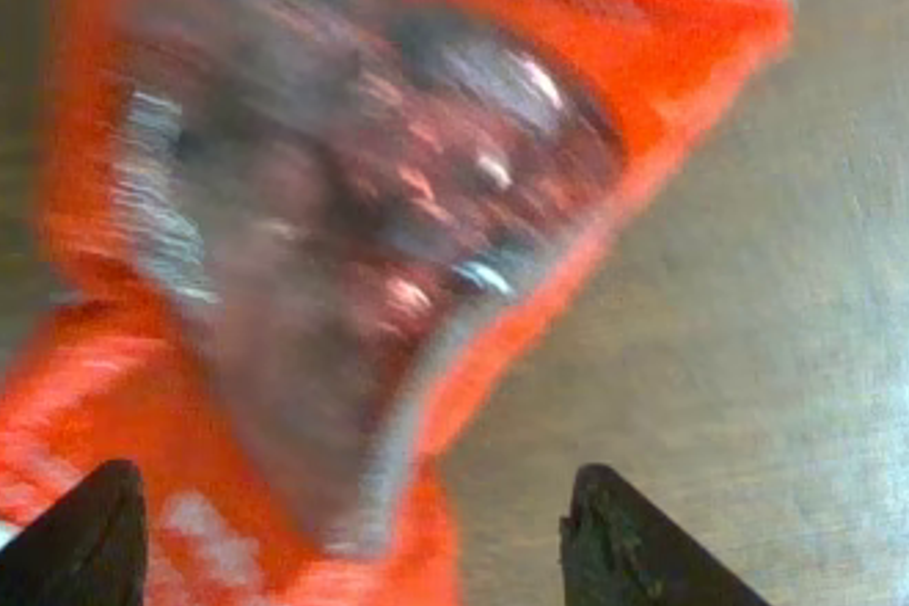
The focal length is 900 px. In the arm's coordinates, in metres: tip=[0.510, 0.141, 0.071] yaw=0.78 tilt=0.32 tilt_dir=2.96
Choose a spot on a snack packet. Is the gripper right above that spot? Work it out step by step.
Snack packet: pixel (392, 86)
Spot straight below the gripper: (420, 316)
Error right in the image ~ -0.005 m
Error up in the image ~ 0.040 m
Image right, in the arm's axes = (cos(yaw), sin(yaw)) = (cos(0.78), sin(0.78)) = (0.711, 0.703)
Image up, in the arm's axes = (-sin(yaw), cos(yaw)) = (-0.703, 0.711)
Move = error right * image right + error up * image up = -0.005 * (0.711, 0.703) + 0.040 * (-0.703, 0.711) = (-0.032, 0.025) m
New position = tip + move = (0.510, 0.141) + (-0.032, 0.025) = (0.478, 0.166) m
Length of the move = sqrt((-0.032)**2 + 0.025**2) = 0.041 m
Lined up (within 0.02 m)? 0.041 >= 0.02, so no
